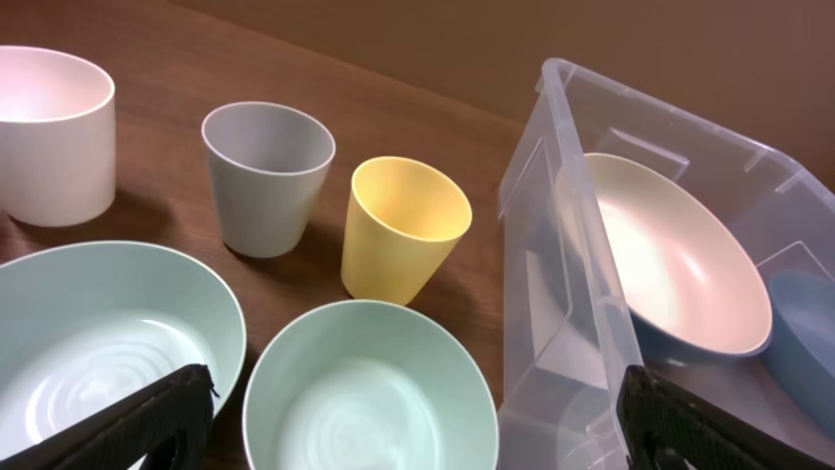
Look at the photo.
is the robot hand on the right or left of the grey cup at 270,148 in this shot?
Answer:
Right.
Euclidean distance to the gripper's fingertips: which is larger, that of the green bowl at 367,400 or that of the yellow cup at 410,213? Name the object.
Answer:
The yellow cup.
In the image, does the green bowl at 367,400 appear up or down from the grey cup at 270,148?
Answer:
Down.
